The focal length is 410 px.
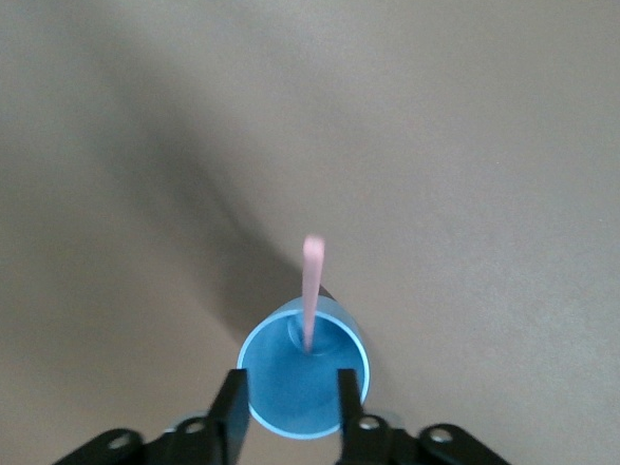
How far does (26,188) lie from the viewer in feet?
1.160

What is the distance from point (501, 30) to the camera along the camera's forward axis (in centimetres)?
30.7

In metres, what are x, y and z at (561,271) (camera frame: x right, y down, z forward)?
(0.198, 0.031, 0.314)

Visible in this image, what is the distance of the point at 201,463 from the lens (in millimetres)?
93

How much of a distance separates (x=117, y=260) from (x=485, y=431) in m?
0.340

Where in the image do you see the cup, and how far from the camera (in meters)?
(295, 391), 0.287 meters

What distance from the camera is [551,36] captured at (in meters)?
0.304

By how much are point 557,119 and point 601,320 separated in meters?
0.161

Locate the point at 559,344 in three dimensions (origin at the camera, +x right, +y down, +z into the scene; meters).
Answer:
(0.199, 0.090, 0.318)

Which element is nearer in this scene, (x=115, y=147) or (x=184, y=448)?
(x=184, y=448)

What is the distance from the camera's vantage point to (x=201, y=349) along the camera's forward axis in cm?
34.9

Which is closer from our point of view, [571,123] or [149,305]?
[571,123]

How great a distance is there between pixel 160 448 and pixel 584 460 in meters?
0.359

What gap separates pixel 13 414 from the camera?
372 millimetres

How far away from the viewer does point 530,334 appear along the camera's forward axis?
0.320 m

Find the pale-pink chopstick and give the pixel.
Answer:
(312,285)

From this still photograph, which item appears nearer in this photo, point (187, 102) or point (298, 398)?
point (298, 398)

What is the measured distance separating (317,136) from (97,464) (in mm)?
270

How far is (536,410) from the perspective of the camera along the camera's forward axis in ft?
1.060
